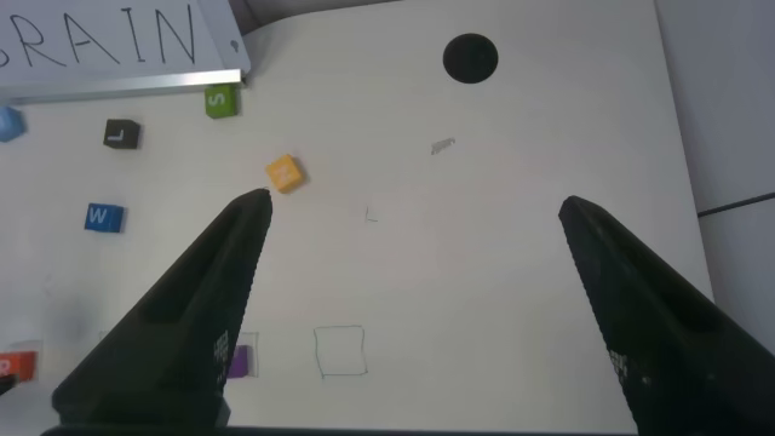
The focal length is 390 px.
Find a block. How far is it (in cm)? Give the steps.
Location: (103, 213)
Edge pixels: (88, 215), (121, 221)
Apparent span = sqrt((121 - 88)^2 + (221 - 215)^2) = 34 px
Actual span ≈ 3.4 cm
Distance from the camera = focal length * actual span / apparent span = 390 * 3.4 / 34 = 39.0 cm
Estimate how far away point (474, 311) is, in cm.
38.7
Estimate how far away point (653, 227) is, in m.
0.384
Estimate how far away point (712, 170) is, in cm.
37.6
